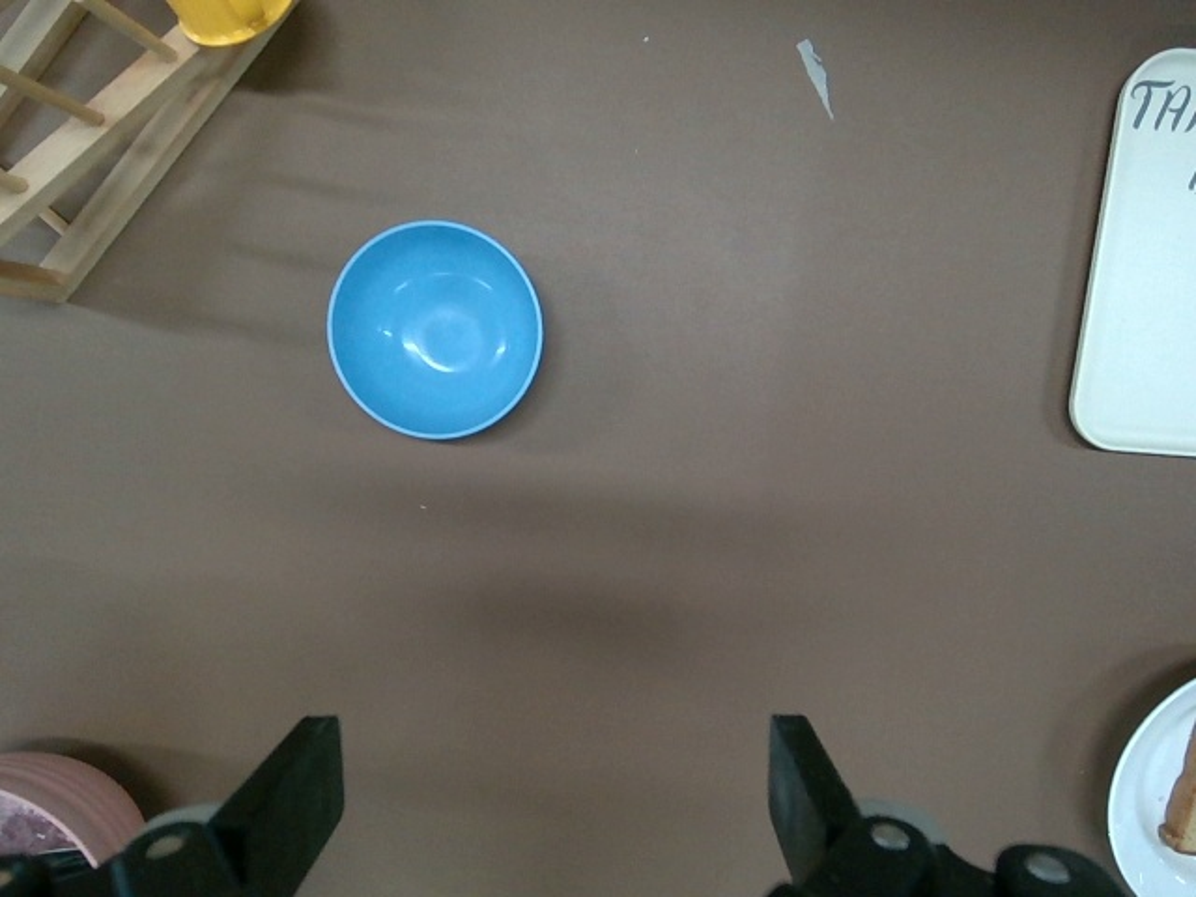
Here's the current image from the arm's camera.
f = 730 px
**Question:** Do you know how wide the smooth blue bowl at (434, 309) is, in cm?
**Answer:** 13.3 centimeters

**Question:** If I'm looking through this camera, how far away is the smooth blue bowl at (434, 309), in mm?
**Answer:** 483 millimeters

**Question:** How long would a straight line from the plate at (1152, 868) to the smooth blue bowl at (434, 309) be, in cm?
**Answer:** 66.4 centimeters

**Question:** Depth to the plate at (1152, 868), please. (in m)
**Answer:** 0.538 meters

